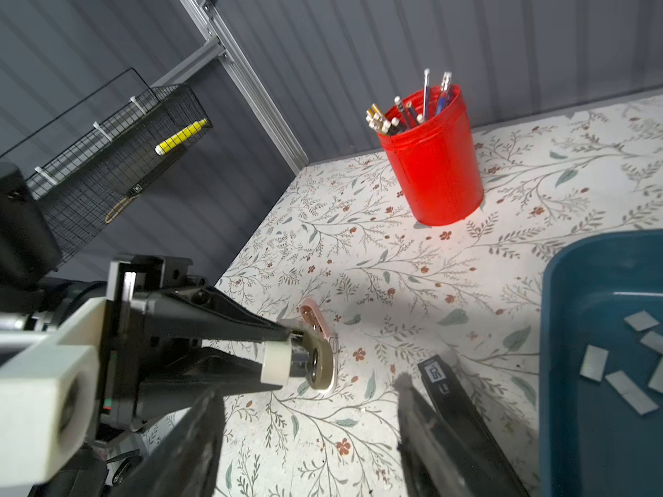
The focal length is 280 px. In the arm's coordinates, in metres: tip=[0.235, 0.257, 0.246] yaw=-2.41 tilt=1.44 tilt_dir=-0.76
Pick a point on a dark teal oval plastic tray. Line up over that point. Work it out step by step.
Dark teal oval plastic tray: pixel (609, 451)
Going straight down, the gripper lands: below the image
Offset right in the image ~ 0.115 m
Offset up in the image ~ 0.031 m
Image right, in the arm's axes = (cos(yaw), sin(yaw)) = (cos(-2.41), sin(-2.41)) = (-0.744, -0.668)
Image up, in the arm's axes = (-sin(yaw), cos(yaw)) = (0.668, -0.744)
Move = offset right * image right + offset up * image up = 0.115 * (-0.744, -0.668) + 0.031 * (0.668, -0.744) = (-0.065, -0.100) m
Goal = tip + move = (0.235, 0.257) + (-0.065, -0.100) = (0.170, 0.157) m
Distance to move = sqrt((-0.065)**2 + (-0.100)**2) = 0.119 m
Lined up before the move (within 0.02 m)? 0.119 >= 0.02, so no
